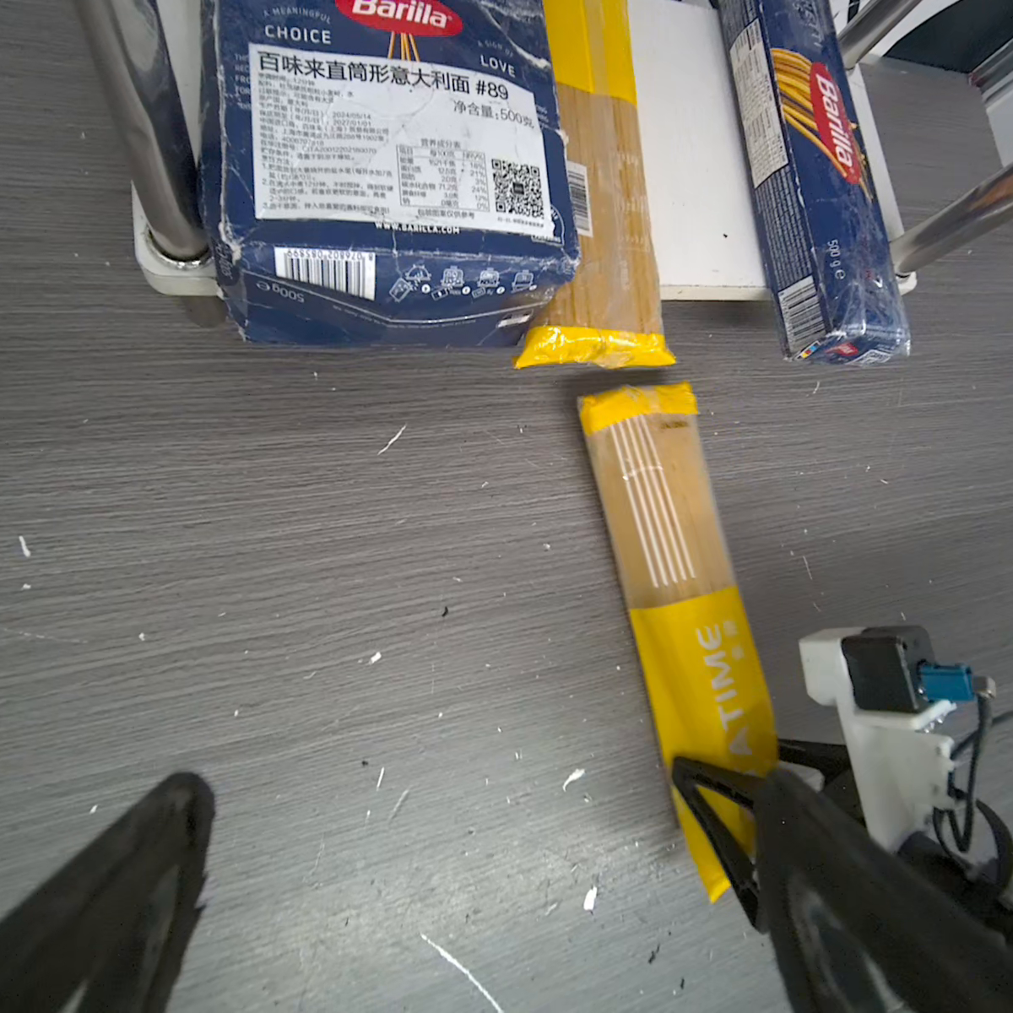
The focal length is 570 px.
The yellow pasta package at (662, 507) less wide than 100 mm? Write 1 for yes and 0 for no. 1
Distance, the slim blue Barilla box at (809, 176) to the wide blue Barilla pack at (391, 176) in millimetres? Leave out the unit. 280
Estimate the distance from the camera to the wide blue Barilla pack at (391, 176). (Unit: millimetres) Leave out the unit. 216
